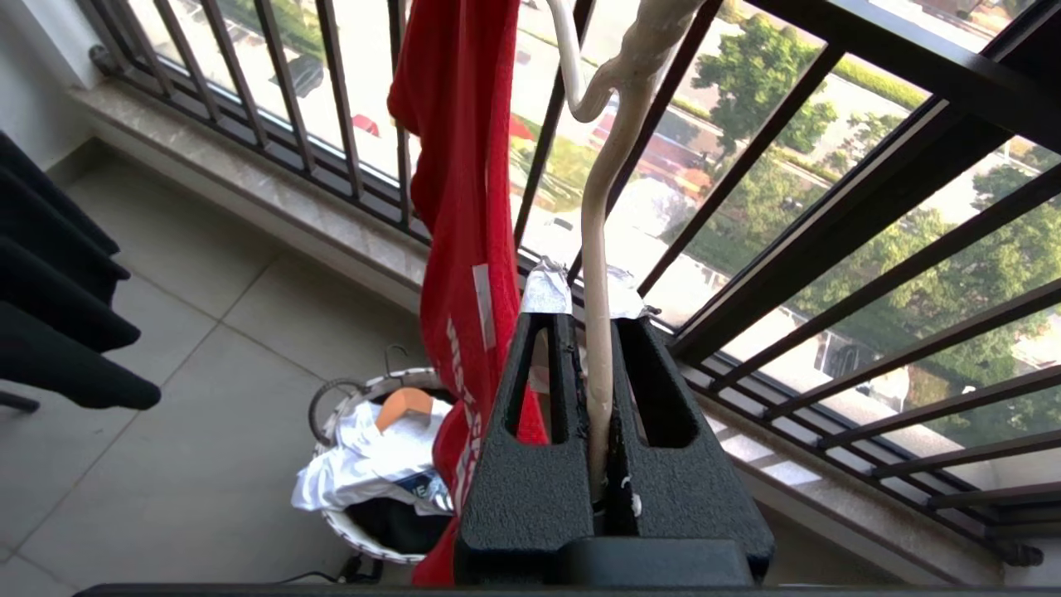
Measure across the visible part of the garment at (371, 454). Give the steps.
Physical size: about 15.4 cm
Endpoints: (371, 403), (371, 498)
Size in pixels = 498 - 403 = 95 px
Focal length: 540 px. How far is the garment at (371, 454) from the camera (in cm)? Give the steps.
Distance from the camera = focal length * physical size / size in pixels = 540 * 15.4 / 95 = 87.5 cm
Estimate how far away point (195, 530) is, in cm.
107.0
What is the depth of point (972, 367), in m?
0.708
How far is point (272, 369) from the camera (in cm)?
117.9
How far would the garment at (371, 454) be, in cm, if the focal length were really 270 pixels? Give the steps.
Distance from the camera = focal length * physical size / size in pixels = 270 * 15.4 / 95 = 43.8 cm
